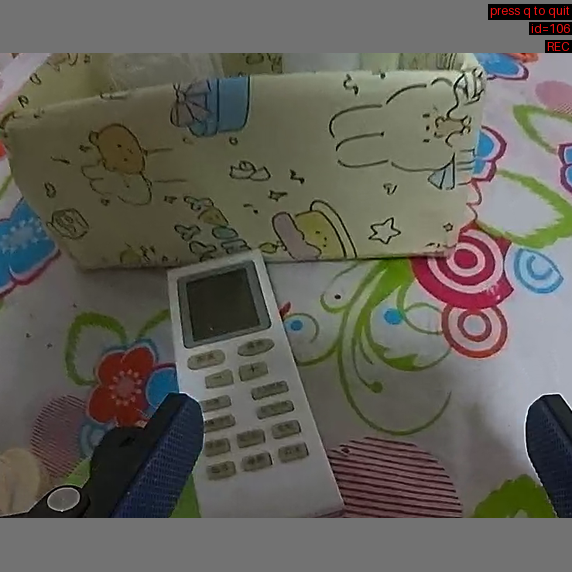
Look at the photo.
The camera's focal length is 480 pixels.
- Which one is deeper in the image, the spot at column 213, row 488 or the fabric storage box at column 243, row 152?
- It would be the fabric storage box at column 243, row 152.
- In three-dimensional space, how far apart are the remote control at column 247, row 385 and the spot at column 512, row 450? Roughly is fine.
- Looks like 10 centimetres.
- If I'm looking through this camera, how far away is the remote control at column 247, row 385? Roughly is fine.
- Estimated at 17 centimetres.
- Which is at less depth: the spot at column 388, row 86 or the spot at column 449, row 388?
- The spot at column 388, row 86 sits closer.
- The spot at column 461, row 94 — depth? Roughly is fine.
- Around 15 centimetres.
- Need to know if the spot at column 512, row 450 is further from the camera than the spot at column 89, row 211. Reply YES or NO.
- NO
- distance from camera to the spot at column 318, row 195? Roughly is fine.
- Roughly 18 centimetres from the viewpoint.
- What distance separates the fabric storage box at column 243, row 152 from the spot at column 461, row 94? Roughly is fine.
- Close to 8 centimetres.
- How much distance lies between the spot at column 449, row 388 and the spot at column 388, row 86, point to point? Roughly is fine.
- Estimated: 12 centimetres.
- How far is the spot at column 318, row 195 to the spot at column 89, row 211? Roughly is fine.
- My estimate is 10 centimetres.
